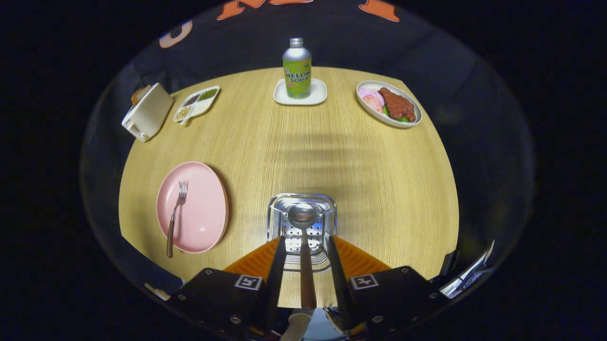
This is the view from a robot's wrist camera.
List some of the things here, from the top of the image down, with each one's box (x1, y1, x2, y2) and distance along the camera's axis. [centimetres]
green melon soda bottle: [283, 38, 312, 99], 32.3 cm
white divided dish: [274, 78, 327, 105], 34.3 cm
white divided dish: [356, 81, 423, 128], 34.6 cm
white divided dish: [173, 86, 220, 122], 32.5 cm
brown fried meat: [378, 87, 415, 122], 30.6 cm
pink oval plate: [156, 162, 228, 253], 23.0 cm
fork with wooden handle: [166, 180, 188, 258], 25.4 cm

